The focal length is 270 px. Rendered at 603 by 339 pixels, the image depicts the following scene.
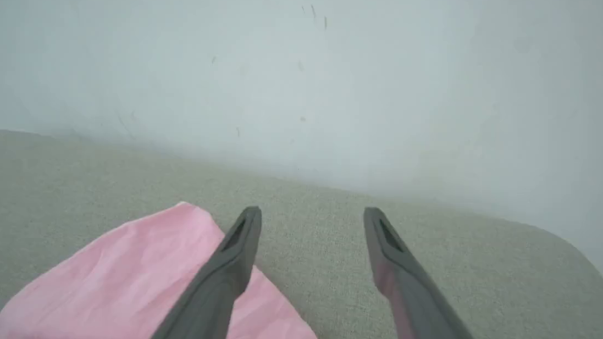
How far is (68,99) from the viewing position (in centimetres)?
58.4

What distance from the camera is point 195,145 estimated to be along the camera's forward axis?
573 mm

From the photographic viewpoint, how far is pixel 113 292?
6.90 inches

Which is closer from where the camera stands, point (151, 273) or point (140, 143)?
point (151, 273)

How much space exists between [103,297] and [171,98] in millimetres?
425

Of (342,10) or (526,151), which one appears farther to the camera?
(526,151)

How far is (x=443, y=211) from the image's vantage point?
14.69 inches

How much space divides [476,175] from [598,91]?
0.197m

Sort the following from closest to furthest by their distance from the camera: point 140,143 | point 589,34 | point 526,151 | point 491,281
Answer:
point 491,281
point 589,34
point 526,151
point 140,143

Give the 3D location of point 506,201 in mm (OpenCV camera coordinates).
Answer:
(376, 58, 474)

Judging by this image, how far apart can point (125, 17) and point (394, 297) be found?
0.561 m

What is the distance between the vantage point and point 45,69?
1.811 ft

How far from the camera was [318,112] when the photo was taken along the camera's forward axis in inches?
18.27

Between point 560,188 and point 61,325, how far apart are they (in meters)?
0.652

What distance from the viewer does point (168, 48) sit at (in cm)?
46.3

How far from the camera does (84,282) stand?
7.09 inches

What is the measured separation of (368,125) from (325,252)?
24.9 cm

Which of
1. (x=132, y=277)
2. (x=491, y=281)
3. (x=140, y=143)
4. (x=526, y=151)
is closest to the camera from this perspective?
(x=132, y=277)

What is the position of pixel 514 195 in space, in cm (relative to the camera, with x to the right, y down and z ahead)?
(38.2, 4.7, 46.4)

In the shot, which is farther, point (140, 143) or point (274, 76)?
point (140, 143)

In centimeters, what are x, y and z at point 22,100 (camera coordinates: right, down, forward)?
(-63.4, -15.8, 62.0)

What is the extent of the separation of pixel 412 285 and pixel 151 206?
13.12 inches

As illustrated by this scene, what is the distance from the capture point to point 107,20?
18.06 inches
